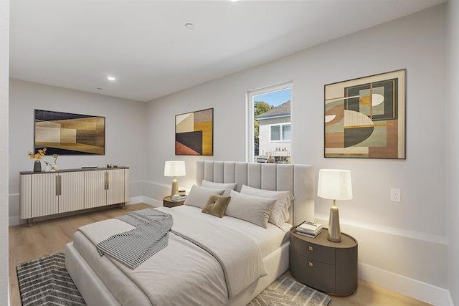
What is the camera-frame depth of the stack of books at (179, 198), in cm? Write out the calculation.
Opposite edges: (171, 198), (186, 198)
Physical size across the view ≈ 26.6 cm
Size in the image = 186 - 171 = 15 px
Focal length ≈ 220 px
Distance = focal length * physical size / size in the image = 220 * 26.6 / 15 = 390.1 cm
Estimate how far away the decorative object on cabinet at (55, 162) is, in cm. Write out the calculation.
Opposite edges: (55, 154), (54, 171)
Physical size across the view ≈ 33.5 cm
Size in the image = sqrt((55 - 54)^2 + (171 - 154)^2) = 17 px
Distance = focal length * physical size / size in the image = 220 * 33.5 / 17 = 433.5 cm
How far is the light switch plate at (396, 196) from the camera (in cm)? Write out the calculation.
Opposite edges: (395, 188), (395, 202)
Physical size across the view ≈ 14.1 cm
Size in the image = 202 - 188 = 14 px
Distance = focal length * physical size / size in the image = 220 * 14.1 / 14 = 221.6 cm
